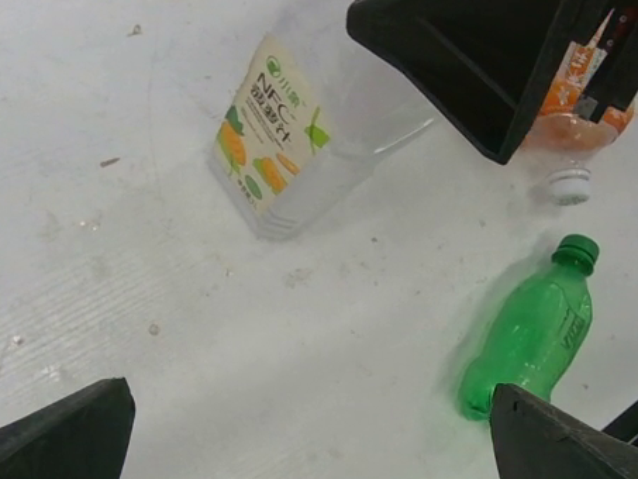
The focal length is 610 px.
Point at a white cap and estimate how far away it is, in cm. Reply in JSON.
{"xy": [568, 183], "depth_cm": 45.1}
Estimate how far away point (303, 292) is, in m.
0.42
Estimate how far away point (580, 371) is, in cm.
49.1
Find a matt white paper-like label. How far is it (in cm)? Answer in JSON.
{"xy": [273, 134], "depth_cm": 29.6}
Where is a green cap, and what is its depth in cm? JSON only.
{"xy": [576, 248], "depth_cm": 45.5}
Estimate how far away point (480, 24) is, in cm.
19.0
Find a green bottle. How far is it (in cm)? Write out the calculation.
Position in the image: (542, 321)
Opposite edges: (500, 312), (574, 354)
Apparent size = sqrt((574 - 500)^2 + (354 - 312)^2) = 85 px
Real size: about 5.8 cm
Distance from the camera = focal length * real size / apparent size = 610 * 5.8 / 85 = 41.6 cm
